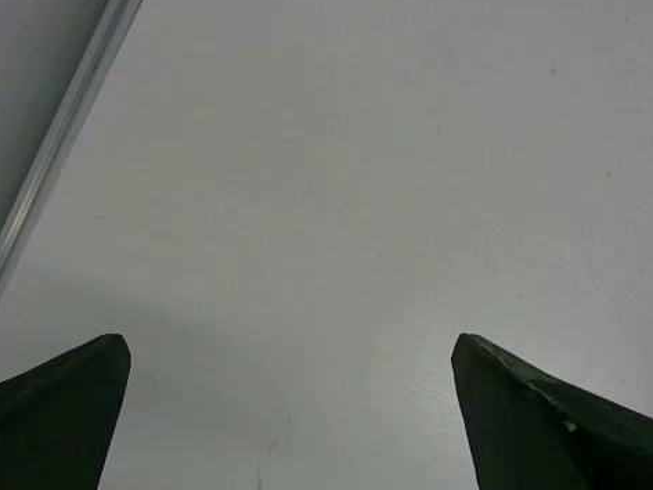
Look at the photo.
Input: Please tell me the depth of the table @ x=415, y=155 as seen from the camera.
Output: 462 millimetres
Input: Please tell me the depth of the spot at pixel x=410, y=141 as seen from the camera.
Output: 465 millimetres
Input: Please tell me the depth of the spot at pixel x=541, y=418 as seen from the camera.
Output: 92 millimetres
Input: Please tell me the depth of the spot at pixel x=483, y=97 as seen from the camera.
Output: 474 millimetres
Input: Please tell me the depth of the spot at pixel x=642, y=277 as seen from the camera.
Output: 429 millimetres
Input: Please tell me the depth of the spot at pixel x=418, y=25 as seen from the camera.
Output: 491 millimetres
